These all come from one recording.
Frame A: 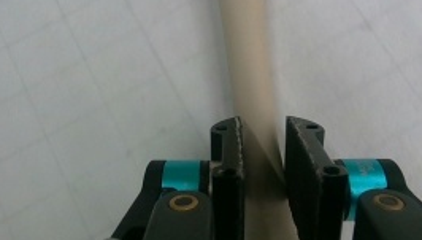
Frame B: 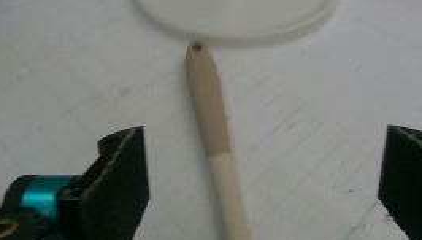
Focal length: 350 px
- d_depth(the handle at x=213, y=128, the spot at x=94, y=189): 16 cm.
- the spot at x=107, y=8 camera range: 35 cm.
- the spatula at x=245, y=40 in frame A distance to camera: 11 cm.
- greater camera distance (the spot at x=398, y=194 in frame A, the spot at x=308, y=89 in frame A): The spot at x=308, y=89 in frame A.
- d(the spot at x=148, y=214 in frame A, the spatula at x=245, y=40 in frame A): 6 cm.
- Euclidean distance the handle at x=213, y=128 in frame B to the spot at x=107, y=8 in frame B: 20 cm.
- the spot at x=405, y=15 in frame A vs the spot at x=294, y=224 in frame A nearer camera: The spot at x=294, y=224 in frame A.
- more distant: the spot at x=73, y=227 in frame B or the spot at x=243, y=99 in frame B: The spot at x=243, y=99 in frame B.
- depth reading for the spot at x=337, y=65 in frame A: 12 cm.
